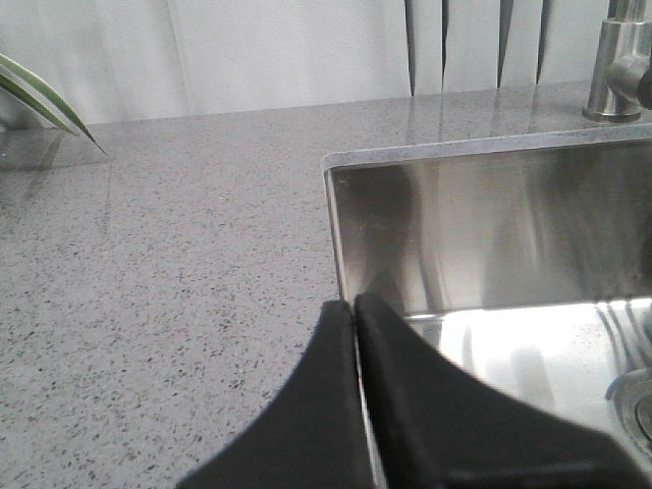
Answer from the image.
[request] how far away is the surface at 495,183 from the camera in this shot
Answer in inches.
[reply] 19.1in
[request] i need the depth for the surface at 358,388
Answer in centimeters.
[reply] 7.6cm
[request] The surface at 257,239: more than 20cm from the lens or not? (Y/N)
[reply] Y
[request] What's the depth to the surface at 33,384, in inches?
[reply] 9.4in
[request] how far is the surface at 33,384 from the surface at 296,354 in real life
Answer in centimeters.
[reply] 12.4cm
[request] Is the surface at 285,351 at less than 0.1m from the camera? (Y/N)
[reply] N
